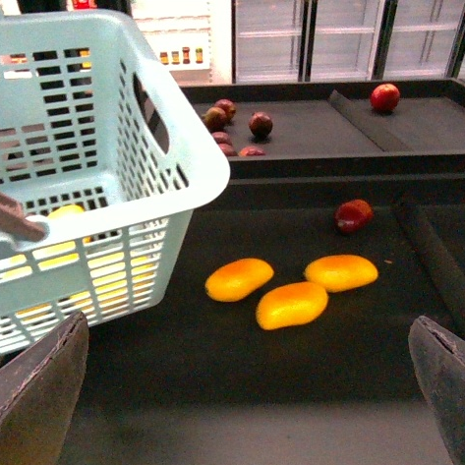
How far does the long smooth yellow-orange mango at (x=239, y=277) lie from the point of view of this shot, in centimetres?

roughly 61.4 centimetres

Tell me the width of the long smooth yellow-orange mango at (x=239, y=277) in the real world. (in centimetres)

roughly 5.8 centimetres

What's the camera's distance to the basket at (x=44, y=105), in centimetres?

roughly 41.2 centimetres

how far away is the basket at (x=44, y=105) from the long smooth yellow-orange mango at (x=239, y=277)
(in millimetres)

roughly 358 millimetres

